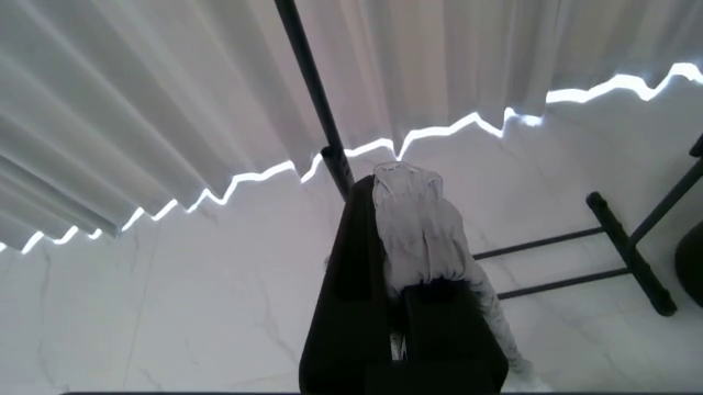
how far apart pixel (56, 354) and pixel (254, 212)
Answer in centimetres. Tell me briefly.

My estimate is 92 cm.

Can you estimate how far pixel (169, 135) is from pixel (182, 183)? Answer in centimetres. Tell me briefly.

The distance is about 28 cm.

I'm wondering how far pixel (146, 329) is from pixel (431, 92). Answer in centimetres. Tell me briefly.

~143 cm

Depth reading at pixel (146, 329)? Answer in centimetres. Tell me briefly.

About 135 cm from the camera.

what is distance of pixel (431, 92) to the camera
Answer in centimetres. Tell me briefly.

About 137 cm.

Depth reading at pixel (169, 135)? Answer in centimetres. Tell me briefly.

It's 136 cm away.

